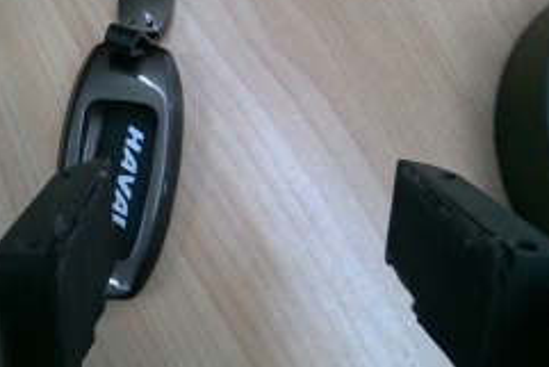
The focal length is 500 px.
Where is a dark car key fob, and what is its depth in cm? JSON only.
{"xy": [124, 117], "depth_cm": 16.9}
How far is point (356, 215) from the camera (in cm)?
18.1
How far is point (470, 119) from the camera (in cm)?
18.9
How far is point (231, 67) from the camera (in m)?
0.19
